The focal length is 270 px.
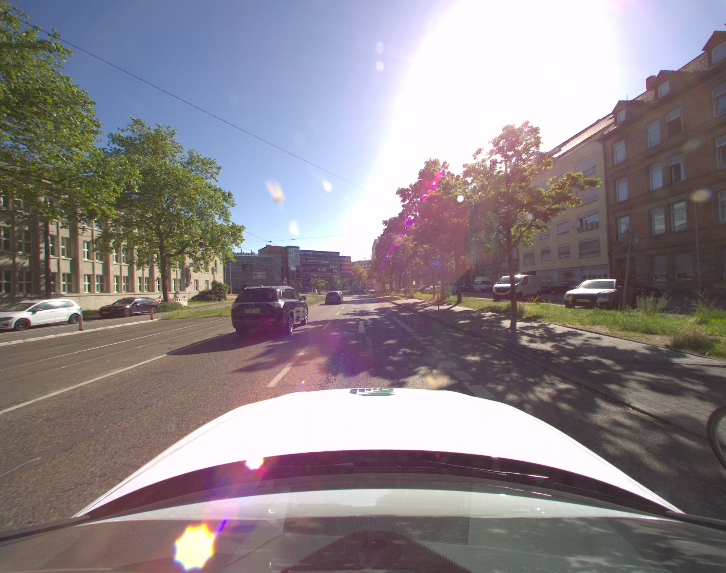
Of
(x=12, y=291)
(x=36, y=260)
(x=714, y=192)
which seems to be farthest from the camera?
(x=36, y=260)

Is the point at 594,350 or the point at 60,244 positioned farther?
the point at 60,244

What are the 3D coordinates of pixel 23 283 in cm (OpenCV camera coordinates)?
(-2973, -10, 2341)

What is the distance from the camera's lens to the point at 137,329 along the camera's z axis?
43.5 feet

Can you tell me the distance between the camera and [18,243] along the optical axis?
2307 cm

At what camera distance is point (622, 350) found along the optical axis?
5815mm

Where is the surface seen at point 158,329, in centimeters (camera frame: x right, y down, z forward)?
(-982, 207, 1270)

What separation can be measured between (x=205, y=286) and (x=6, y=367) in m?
48.8

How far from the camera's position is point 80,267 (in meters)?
27.8

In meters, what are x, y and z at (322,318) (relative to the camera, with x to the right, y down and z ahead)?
(-2.47, 1.82, 14.70)

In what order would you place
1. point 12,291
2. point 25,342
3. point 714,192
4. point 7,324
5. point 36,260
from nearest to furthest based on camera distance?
point 25,342
point 7,324
point 714,192
point 12,291
point 36,260

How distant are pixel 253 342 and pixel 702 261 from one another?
29.0 meters

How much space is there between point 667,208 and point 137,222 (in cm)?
4894

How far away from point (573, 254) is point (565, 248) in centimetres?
150

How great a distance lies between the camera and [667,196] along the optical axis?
20.8 m

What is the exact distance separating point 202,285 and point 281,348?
165ft

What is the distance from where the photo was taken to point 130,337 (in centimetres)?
1034

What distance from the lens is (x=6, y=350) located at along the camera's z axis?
905cm

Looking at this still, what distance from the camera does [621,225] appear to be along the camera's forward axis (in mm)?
24777

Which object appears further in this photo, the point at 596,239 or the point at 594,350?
the point at 596,239

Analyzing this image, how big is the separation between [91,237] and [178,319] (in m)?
23.2

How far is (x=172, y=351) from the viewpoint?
7406 mm

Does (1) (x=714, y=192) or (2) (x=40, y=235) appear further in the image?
(2) (x=40, y=235)
